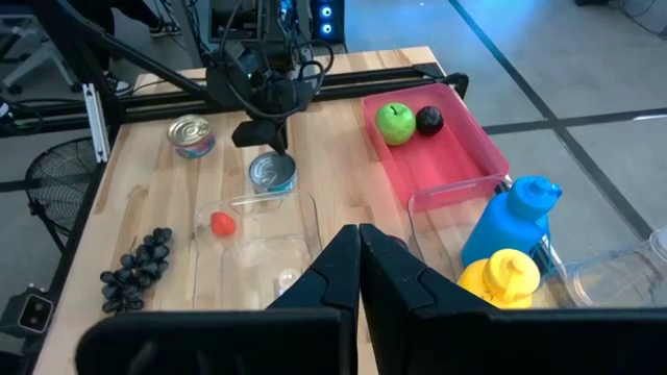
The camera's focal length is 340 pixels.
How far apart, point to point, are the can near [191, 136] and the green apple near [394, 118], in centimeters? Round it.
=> Estimated: 39 cm.
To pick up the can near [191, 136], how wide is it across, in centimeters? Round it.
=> Looks like 8 cm.
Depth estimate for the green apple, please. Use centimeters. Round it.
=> About 64 cm.
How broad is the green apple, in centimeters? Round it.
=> About 7 cm across.
